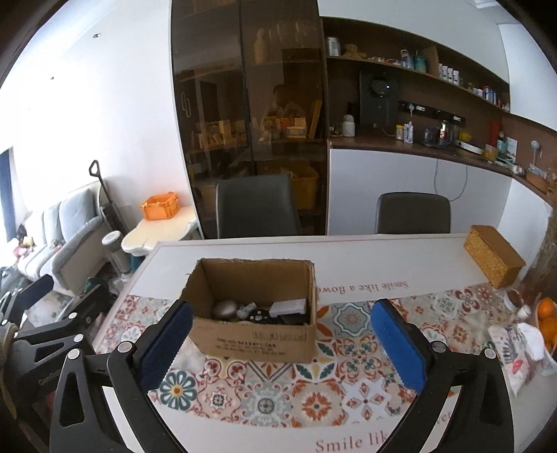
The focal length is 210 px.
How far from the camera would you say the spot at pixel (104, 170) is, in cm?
148.6 centimeters.

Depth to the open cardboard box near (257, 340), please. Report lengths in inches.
12.7 inches.

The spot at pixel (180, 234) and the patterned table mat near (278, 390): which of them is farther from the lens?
The spot at pixel (180, 234).

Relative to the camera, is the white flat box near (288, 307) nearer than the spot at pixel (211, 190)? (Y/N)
Y.

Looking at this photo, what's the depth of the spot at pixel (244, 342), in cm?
33.5 centimeters.

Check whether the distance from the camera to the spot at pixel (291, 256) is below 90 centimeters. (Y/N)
Y.

